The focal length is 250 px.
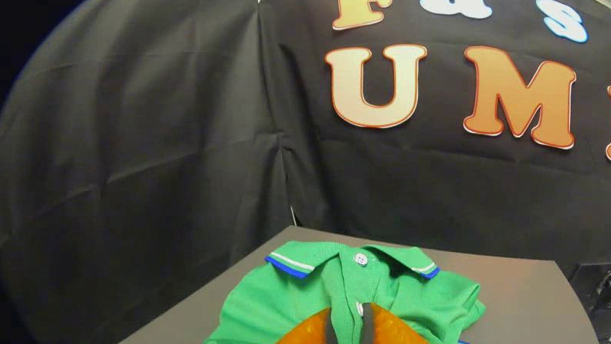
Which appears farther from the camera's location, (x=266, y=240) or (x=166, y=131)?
(x=266, y=240)

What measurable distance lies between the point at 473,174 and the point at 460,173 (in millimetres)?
44

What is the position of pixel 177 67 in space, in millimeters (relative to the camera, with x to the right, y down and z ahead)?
(-412, -384, 651)

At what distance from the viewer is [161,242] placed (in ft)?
2.177

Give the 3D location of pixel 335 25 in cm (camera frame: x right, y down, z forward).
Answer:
(7.8, -63.4, 79.2)

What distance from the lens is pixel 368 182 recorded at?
874 millimetres

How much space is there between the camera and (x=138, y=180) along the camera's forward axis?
61.1cm

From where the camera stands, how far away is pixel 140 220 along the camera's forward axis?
61.6 centimetres

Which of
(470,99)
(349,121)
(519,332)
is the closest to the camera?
(519,332)

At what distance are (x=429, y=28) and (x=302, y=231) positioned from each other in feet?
2.615

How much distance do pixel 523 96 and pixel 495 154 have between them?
0.243 metres

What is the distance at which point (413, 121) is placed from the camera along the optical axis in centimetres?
74.0

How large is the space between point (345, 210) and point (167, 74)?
0.848 meters

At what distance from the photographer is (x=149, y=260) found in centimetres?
62.6

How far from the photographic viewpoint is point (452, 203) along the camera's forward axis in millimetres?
718

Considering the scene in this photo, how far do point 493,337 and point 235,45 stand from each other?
3.480 feet

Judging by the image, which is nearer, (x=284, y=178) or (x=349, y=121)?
(x=349, y=121)

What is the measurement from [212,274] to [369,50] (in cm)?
104.2

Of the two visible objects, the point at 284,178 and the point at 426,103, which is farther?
the point at 284,178

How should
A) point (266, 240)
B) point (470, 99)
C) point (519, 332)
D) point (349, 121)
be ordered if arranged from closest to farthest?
point (519, 332), point (470, 99), point (349, 121), point (266, 240)

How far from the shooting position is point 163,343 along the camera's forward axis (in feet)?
0.473

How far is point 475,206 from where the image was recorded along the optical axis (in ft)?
2.208

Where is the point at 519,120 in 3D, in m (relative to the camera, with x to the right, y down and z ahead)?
(0.618, -0.211, 0.544)
